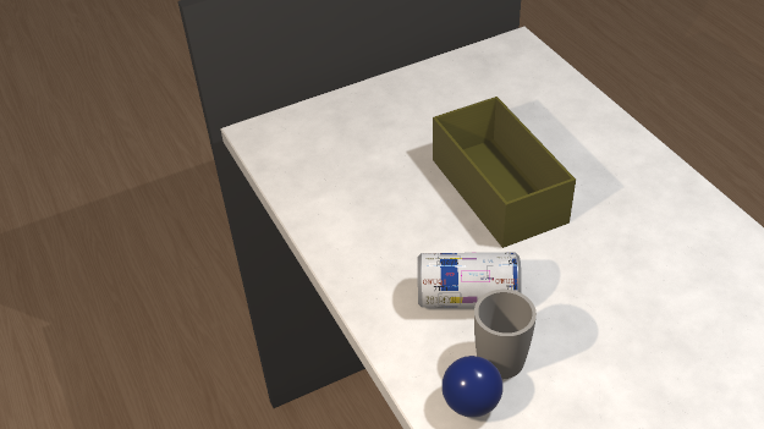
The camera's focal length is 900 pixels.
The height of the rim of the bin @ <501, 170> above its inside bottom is 7.3 centimetres.
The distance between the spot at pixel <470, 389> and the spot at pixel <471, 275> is 16.1 centimetres.
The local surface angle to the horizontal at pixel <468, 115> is 90°.
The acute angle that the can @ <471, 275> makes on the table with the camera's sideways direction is 1°.
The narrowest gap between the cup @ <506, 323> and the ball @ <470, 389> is 0.7 centimetres.
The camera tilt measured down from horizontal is 43°.
